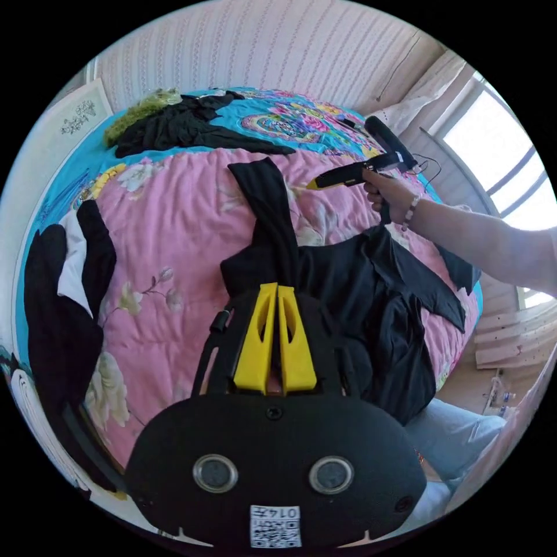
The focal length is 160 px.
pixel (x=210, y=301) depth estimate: 32.1cm
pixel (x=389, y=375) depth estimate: 35.2cm
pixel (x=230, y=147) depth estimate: 49.1cm
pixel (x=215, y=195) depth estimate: 39.8cm
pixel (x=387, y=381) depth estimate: 34.8cm
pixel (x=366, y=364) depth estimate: 33.7cm
